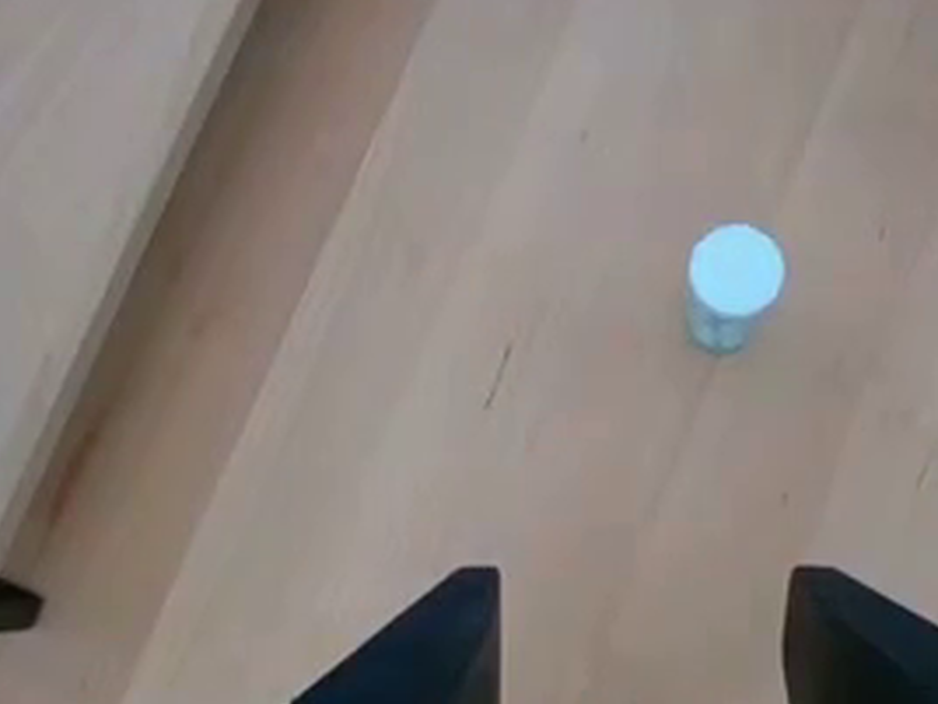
The z-distance from the camera to the white round cap at pixel x=740, y=267 is 12.7 in.
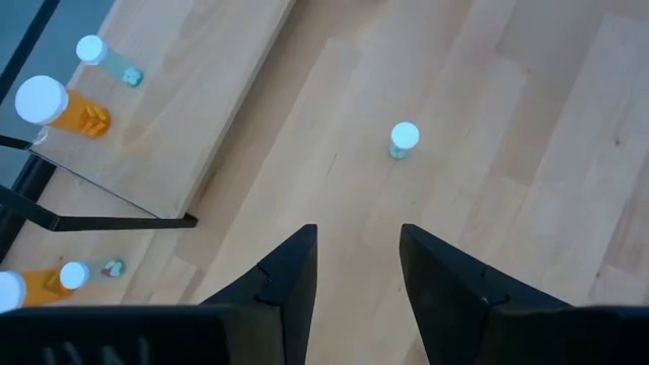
The z-distance from the camera to the white round cap at pixel x=75, y=272 is 12.9 in.
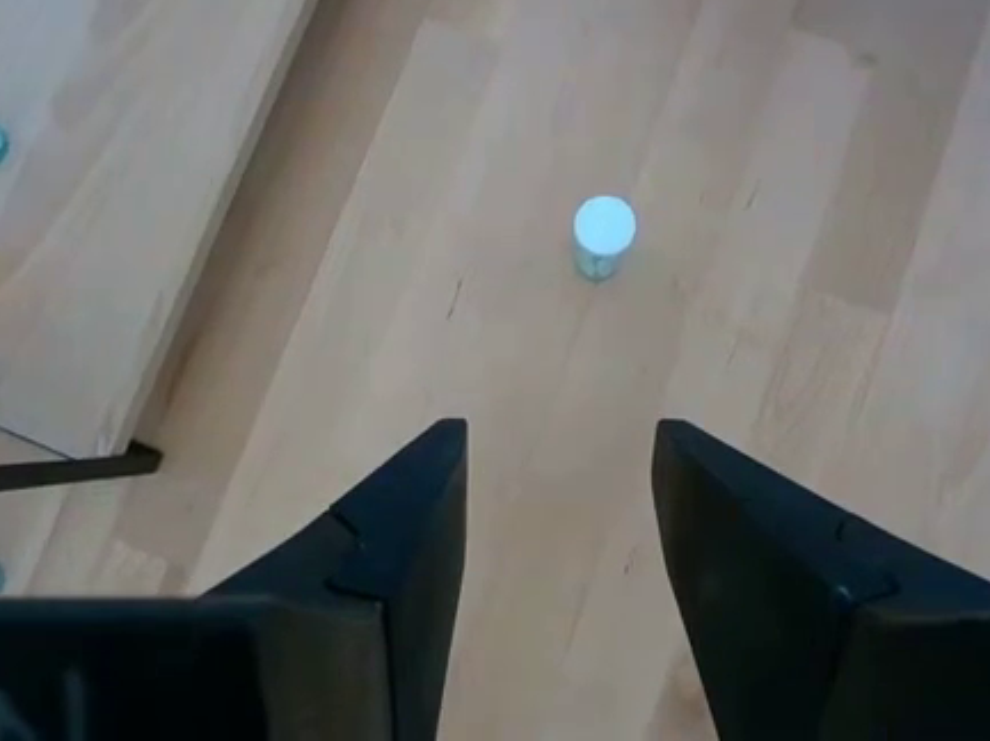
The z-distance from the camera to the white round cap at pixel x=604, y=216 is 12.7 in.
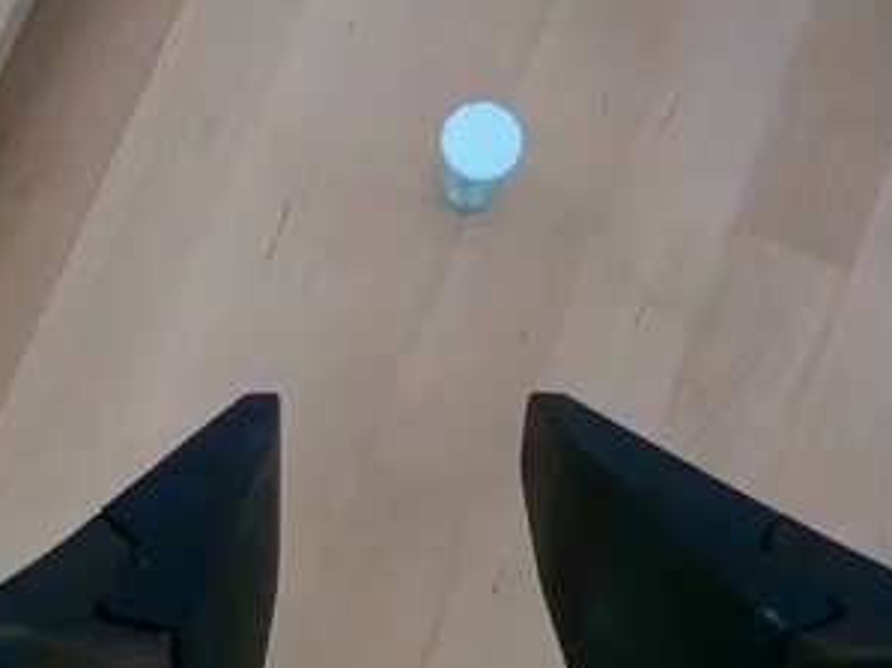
The z-distance from the camera to the white round cap at pixel x=484, y=138 is 12.7 in.
